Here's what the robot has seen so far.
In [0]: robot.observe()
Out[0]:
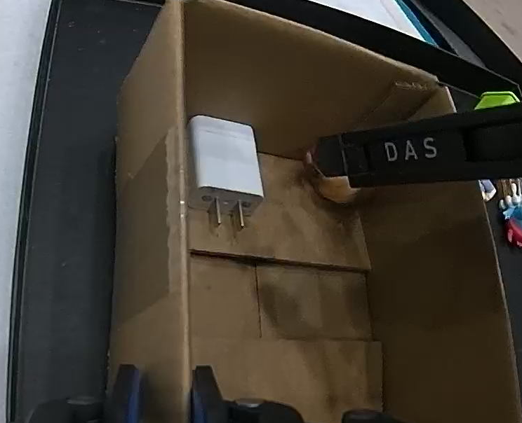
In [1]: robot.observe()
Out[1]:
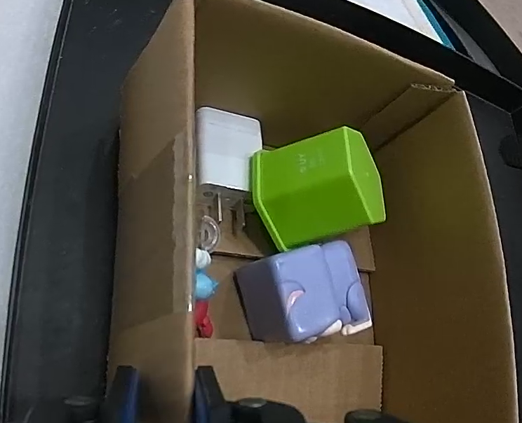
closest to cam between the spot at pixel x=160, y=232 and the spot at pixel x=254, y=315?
The spot at pixel x=160, y=232 is closest.

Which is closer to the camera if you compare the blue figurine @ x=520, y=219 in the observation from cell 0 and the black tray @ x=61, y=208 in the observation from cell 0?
the black tray

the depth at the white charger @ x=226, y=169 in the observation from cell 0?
264 millimetres, roughly.

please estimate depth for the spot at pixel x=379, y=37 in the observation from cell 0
395 millimetres.

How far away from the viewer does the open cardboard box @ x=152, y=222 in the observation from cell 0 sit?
Maybe 179 millimetres.

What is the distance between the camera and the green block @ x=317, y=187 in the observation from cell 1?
Close to 232 millimetres.

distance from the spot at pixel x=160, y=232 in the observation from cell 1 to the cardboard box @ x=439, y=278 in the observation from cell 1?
~157 millimetres

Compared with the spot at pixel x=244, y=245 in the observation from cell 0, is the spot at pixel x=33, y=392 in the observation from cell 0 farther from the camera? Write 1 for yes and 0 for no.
0

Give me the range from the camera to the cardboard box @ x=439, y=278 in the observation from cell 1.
Estimated at 253 millimetres.

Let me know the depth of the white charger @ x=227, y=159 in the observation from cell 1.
I'd estimate 255 millimetres.

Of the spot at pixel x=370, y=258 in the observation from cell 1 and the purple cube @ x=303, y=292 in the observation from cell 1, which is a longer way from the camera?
The spot at pixel x=370, y=258 in the observation from cell 1, it's more distant.

